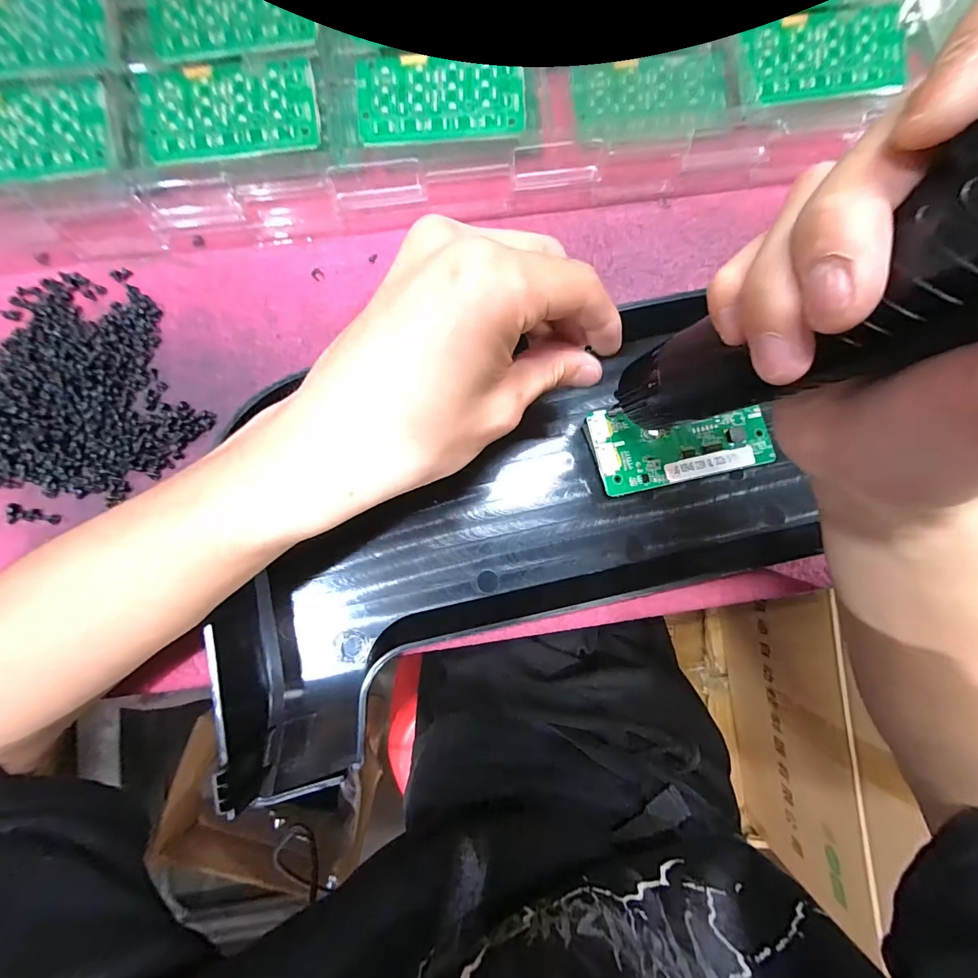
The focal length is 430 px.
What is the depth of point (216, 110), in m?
0.234
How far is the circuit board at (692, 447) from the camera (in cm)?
23.6
